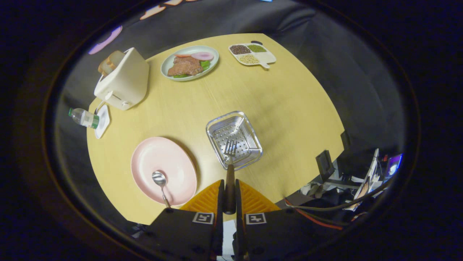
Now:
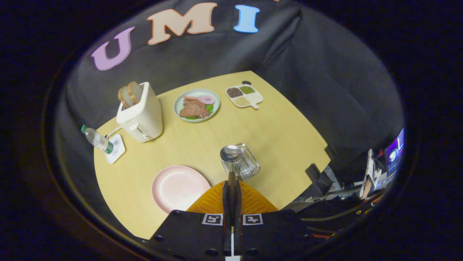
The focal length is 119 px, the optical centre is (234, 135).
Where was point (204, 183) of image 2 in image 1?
[185, 159]
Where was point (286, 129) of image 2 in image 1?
[301, 100]
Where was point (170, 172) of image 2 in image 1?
[149, 145]
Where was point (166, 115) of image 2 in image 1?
[153, 76]
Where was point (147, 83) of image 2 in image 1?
[131, 49]
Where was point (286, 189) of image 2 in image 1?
[290, 176]
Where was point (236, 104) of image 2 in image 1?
[240, 61]
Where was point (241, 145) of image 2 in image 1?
[239, 114]
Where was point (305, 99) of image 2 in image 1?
[324, 73]
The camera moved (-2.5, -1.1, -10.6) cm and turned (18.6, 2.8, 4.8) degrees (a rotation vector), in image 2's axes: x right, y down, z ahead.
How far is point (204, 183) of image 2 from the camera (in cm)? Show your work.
Match in image 1: (185, 159)
Lens distortion: too large to triangulate
Estimated depth ≈ 32.5 cm
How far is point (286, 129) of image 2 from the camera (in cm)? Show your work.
Match in image 1: (301, 100)
Lens distortion: too large to triangulate
Estimated depth ≈ 48.6 cm
